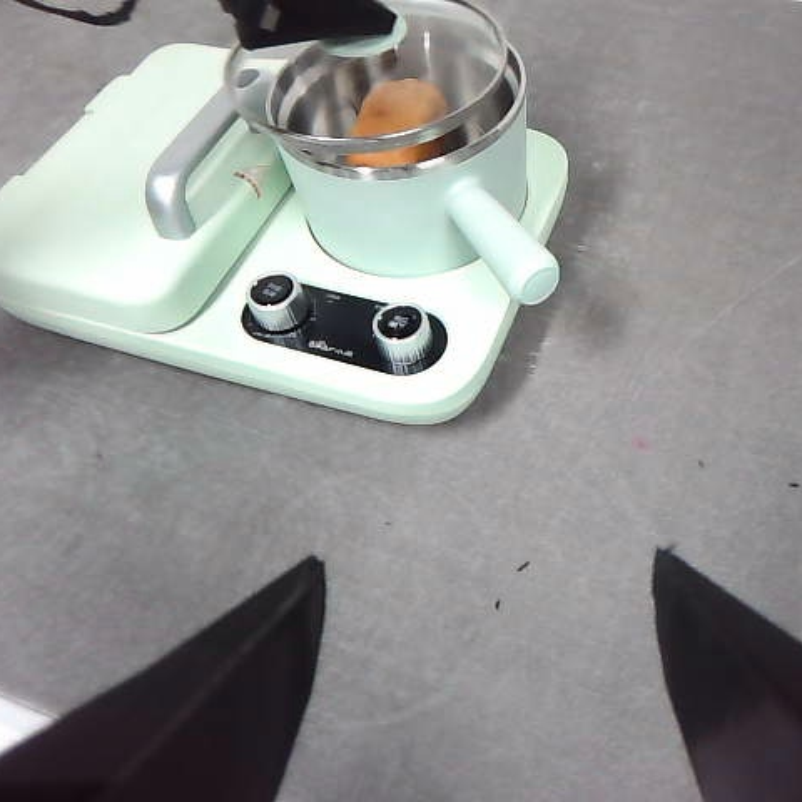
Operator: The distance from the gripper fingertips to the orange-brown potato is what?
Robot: roughly 0.39 metres
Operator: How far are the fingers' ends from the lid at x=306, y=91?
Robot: roughly 0.44 metres
